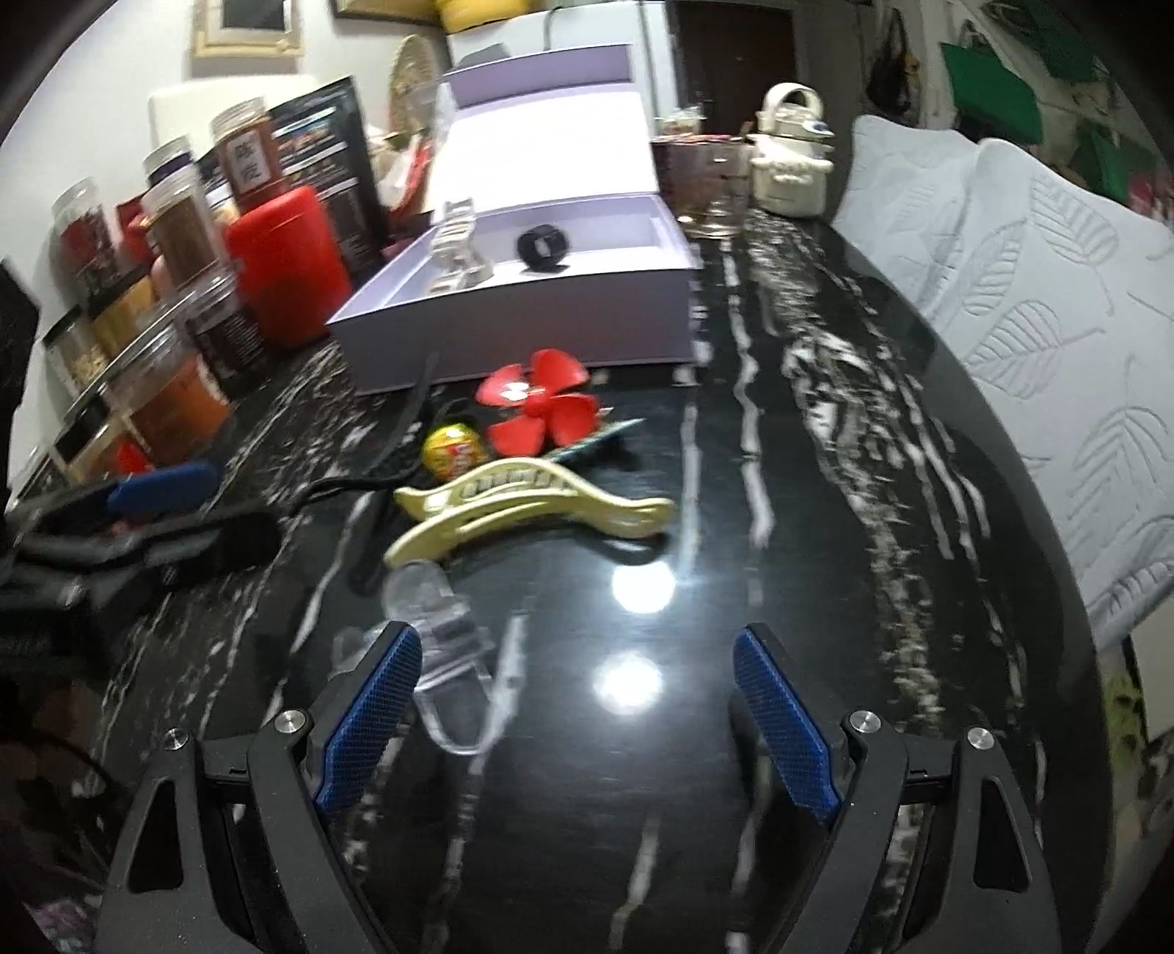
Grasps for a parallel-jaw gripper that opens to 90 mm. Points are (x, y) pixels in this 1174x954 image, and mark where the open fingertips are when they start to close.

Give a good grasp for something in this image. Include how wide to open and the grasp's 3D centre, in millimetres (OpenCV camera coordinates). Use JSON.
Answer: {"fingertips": [[479, 461], [498, 580]], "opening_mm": 67, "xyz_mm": [-37, 5, 185]}

